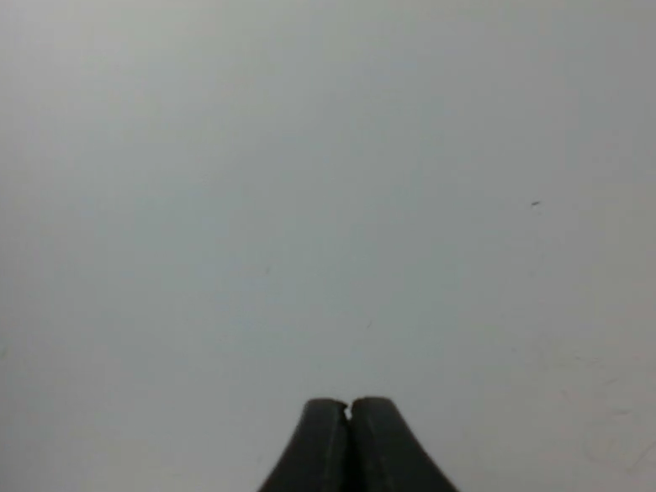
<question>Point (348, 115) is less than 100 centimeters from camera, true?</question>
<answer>Yes</answer>
